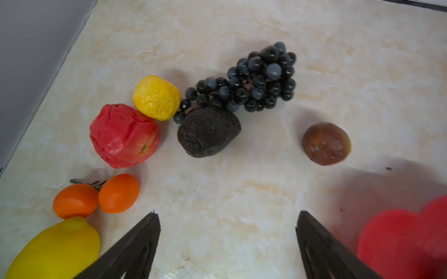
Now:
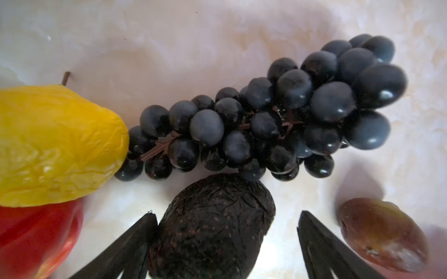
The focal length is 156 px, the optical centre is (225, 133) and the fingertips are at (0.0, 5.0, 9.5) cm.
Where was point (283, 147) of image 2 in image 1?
[243, 89]
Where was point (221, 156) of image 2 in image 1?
[218, 100]
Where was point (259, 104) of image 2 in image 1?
[232, 75]
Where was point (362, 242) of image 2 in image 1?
[310, 145]
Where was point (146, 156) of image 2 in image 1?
[187, 111]
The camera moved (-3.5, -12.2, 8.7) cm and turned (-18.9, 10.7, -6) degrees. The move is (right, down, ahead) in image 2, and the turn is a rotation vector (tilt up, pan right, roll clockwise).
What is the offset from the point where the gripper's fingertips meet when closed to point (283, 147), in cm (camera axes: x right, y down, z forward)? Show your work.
In image 1: (243, 89)
Lens distortion: small
With the camera's turn undone = (243, 89) rotated by (18.9, -10.7, 6) degrees = (222, 27)
Parallax in y = 27 − 147 = -120 px
Pixels from centre = 27 − 133 = -106 px
Depth = (focal length × move down − pixels from centre × move ahead) ÷ parallax = (156 × (-12.2) − (-106) × 8.7) ÷ (-120) = (-1903.2 − (-922.2)) ÷ (-120) = -981 ÷ (-120) = 8.2 cm
Right of the camera = (x − centre x) × depth ÷ focal length = (283 − 225) × 8.2 ÷ 156 = 3.0 cm
Down from the camera = (y − centre y) × depth ÷ focal length = (147 − 133) × 8.2 ÷ 156 = 0.7 cm
Offset = (right, down, depth) − fingertips = (3.0, 0.7, 8.2) − (0.0, 5.0, 9.5) = (3.0, -4.3, -1.3) cm
If I closed now, would that point be between the fingertips? no
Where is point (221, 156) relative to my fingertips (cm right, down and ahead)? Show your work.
In image 1: (218, 100)
Lens distortion: small
With the camera's turn undone = (218, 100) rotated by (18.9, -10.7, 6) degrees = (192, 36)
Parallax in y = 36 − 156 = -120 px
Pixels from centre = 36 − 133 = -97 px
Depth = (focal length × move down − pixels from centre × move ahead) ÷ parallax = (156 × (-12.2) − (-97) × 8.7) ÷ (-120) = (-1903.2 − (-843.9)) ÷ (-120) = -1059.3 ÷ (-120) = 8.8 cm
Right of the camera = (x − centre x) × depth ÷ focal length = (221 − 225) × 8.8 ÷ 156 = -0.2 cm
Down from the camera = (y − centre y) × depth ÷ focal length = (156 − 133) × 8.8 ÷ 156 = 1.3 cm
Offset = (right, down, depth) − fingertips = (-0.2, 1.3, 8.8) − (0.0, 5.0, 9.5) = (-0.2, -3.7, -0.7) cm
If I closed now, would that point be between the fingertips? no
